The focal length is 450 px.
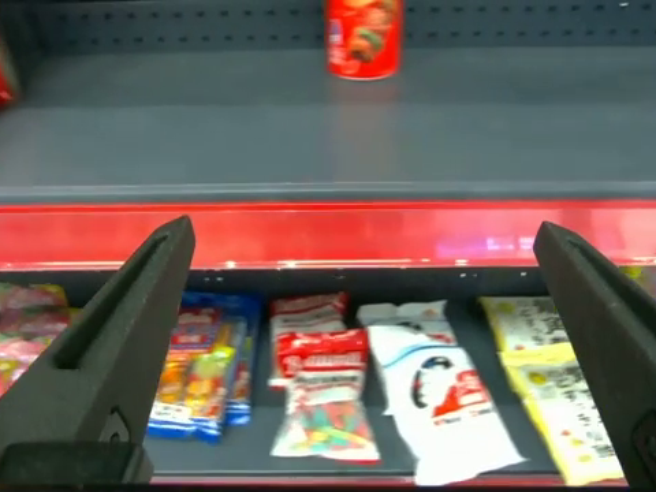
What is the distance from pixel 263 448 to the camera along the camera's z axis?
0.574 meters

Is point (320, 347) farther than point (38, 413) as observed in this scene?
Yes

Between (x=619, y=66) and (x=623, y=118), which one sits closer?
(x=623, y=118)

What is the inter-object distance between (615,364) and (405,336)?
1.758ft

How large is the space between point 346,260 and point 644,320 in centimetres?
19.1

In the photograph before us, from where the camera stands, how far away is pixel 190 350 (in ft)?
2.152

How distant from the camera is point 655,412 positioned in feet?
0.265

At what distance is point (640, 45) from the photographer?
518 mm

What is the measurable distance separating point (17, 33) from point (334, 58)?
359 mm

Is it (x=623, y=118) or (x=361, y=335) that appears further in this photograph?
(x=361, y=335)

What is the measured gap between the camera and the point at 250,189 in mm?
275

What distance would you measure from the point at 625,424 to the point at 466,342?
0.641 m

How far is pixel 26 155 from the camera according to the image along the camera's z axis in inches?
12.96

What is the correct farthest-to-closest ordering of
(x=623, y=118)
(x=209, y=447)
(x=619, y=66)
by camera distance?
(x=209, y=447) > (x=619, y=66) > (x=623, y=118)

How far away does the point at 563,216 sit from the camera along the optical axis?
0.267 metres

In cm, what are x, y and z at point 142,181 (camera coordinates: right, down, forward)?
(-11.9, -4.1, 29.3)

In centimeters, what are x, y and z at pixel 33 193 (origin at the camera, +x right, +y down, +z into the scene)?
(-17.9, -3.2, 27.8)

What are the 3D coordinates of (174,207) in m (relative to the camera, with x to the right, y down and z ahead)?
(-0.091, -0.023, 0.271)

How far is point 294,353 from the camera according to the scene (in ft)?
2.137

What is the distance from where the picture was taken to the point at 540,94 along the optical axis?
40.3 cm

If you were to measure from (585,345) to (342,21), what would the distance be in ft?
1.246

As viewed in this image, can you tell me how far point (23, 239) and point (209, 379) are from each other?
0.392 m

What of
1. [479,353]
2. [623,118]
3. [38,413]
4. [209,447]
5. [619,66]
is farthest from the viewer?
[479,353]
